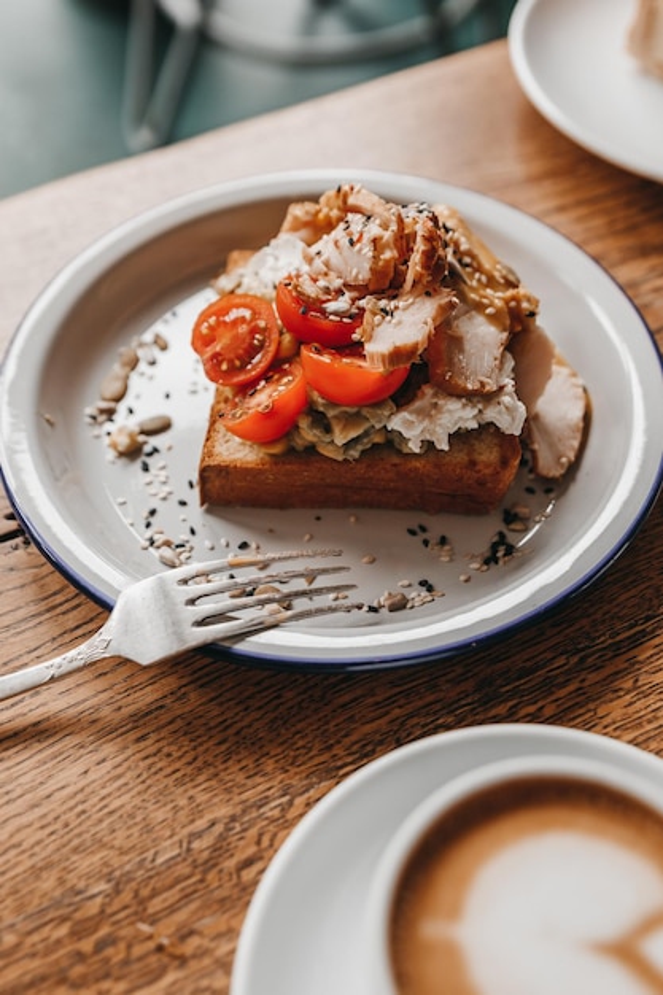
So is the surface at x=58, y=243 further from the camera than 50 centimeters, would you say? yes
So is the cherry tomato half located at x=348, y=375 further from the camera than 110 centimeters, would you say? no
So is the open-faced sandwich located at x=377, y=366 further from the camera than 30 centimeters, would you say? yes
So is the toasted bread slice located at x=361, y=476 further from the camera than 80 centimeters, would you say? no
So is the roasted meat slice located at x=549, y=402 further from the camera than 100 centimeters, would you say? no
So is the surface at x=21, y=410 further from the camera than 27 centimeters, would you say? yes
